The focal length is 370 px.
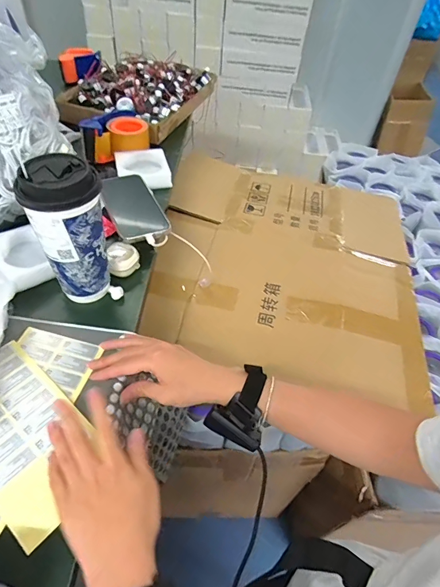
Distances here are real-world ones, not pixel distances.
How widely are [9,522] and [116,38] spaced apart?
5.625 feet

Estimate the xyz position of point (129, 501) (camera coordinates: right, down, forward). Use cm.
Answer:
(-7.8, 17.9, 31.7)

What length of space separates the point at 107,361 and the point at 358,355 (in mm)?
387

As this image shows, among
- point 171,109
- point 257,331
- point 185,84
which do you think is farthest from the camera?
point 185,84

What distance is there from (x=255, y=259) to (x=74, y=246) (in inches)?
15.14

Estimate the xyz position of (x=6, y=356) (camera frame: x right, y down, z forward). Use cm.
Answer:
(-25.5, 7.5, 44.0)

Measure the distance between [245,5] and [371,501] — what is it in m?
1.69

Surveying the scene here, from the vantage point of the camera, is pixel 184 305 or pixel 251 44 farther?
pixel 251 44

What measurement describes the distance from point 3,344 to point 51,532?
8.80 inches

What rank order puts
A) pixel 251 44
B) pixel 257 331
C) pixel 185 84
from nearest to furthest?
pixel 257 331
pixel 185 84
pixel 251 44

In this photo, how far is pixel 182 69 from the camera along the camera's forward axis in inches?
39.46

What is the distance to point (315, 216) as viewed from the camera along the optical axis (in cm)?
84.0

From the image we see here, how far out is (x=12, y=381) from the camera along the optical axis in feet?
1.38

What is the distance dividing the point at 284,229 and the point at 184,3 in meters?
1.15

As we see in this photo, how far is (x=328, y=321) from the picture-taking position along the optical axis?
0.62 m

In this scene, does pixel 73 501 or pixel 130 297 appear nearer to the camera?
pixel 73 501

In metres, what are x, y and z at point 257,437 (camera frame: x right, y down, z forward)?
(0.044, 0.172, 0.440)

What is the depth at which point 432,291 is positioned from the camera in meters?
0.75

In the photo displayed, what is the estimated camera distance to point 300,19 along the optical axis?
1.47 m

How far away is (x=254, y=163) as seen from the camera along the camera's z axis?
192.9 cm

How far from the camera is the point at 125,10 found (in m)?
1.41

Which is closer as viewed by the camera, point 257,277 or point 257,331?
point 257,331

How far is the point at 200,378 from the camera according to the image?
16.32 inches
